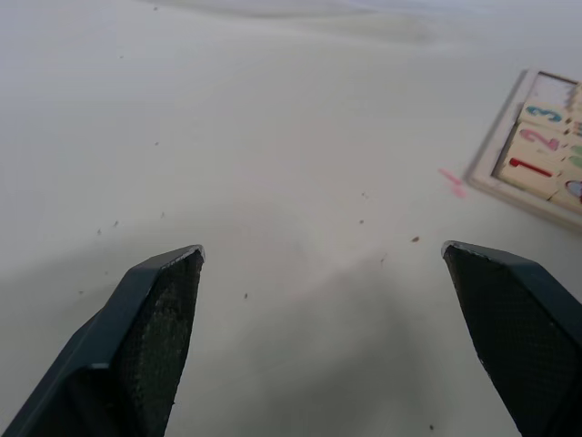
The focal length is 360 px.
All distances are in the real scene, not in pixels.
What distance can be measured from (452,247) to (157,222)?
0.345ft

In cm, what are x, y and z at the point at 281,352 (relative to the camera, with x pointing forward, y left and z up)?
(11.0, 0.3, -4.2)

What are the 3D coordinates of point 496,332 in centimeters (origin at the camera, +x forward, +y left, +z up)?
(7.8, -4.5, -2.5)

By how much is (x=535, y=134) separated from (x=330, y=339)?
192mm

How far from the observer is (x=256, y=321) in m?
0.117

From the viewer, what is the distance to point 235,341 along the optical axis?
110 millimetres

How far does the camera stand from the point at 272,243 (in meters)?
0.139

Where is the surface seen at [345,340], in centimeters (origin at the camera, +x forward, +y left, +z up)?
(11.6, -1.7, -4.0)

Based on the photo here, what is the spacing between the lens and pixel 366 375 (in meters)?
0.108

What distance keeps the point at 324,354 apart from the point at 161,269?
0.062 metres

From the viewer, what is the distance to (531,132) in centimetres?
21.8

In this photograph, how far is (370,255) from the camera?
141mm

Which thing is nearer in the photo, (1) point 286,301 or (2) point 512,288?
(2) point 512,288

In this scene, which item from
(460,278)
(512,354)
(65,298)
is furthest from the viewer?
(65,298)

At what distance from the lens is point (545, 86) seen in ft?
0.908

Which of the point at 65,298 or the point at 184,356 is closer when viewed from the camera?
the point at 184,356

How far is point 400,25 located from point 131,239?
0.317 metres

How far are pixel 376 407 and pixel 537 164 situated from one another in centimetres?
16.5

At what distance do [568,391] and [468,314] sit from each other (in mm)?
30

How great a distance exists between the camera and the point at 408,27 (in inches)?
13.10

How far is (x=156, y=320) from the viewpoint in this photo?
69mm

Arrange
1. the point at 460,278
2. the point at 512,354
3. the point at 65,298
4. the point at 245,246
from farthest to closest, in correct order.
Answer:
the point at 245,246, the point at 65,298, the point at 460,278, the point at 512,354

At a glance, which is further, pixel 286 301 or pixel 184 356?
pixel 286 301
